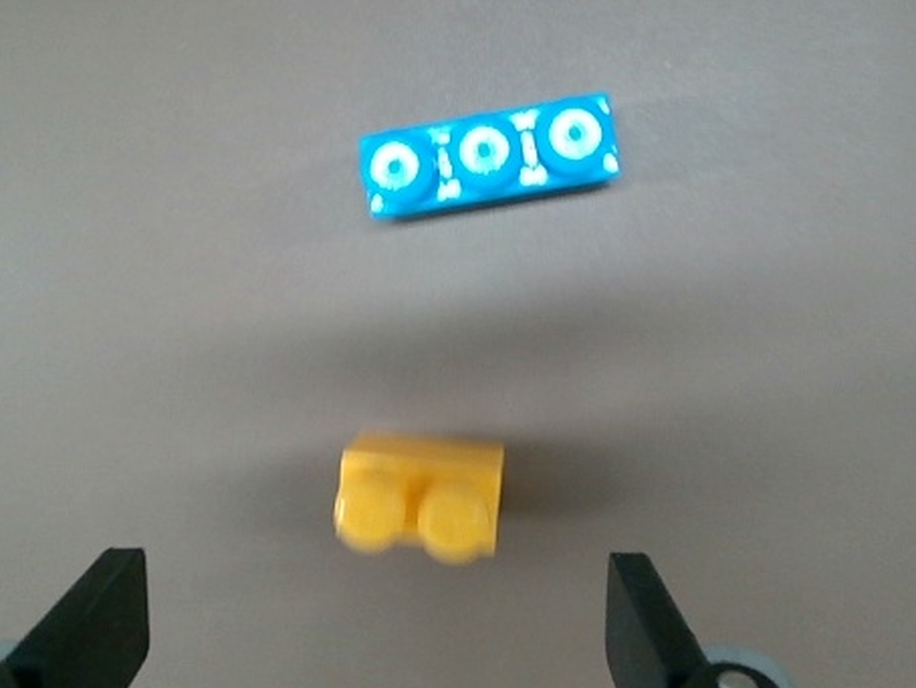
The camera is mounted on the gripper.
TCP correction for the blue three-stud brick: 53 mm to the right, 97 mm up
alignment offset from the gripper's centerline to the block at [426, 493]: 9 mm to the right, 30 mm down
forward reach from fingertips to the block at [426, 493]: 123 mm
